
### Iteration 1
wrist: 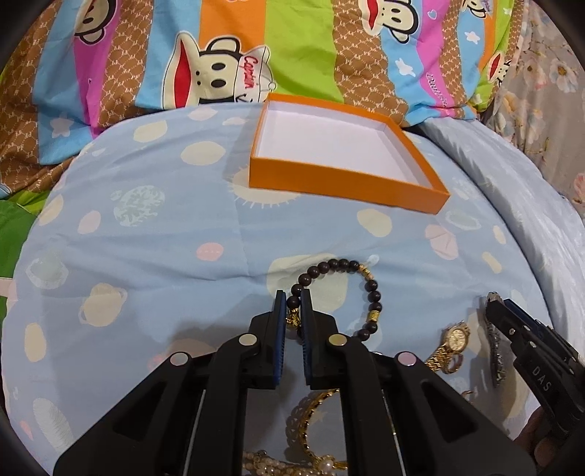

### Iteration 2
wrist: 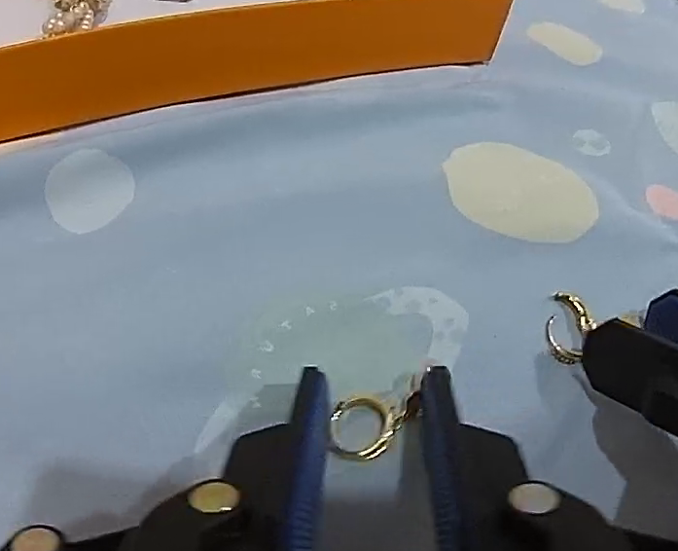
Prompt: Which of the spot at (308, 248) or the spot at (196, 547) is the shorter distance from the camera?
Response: spot at (196, 547)

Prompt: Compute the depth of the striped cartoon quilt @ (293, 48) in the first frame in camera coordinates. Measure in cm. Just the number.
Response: 32.2

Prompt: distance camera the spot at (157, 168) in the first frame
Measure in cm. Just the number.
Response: 19.3

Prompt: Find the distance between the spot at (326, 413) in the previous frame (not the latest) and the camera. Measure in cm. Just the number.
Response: 9.5

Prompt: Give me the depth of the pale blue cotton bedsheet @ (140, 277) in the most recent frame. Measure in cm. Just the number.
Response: 13.9

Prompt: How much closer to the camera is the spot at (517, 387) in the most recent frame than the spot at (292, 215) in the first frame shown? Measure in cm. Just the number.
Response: 4.2

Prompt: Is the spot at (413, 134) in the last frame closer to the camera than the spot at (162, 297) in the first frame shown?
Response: no

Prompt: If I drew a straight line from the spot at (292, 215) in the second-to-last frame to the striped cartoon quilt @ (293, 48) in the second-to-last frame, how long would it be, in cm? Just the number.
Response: 37.8

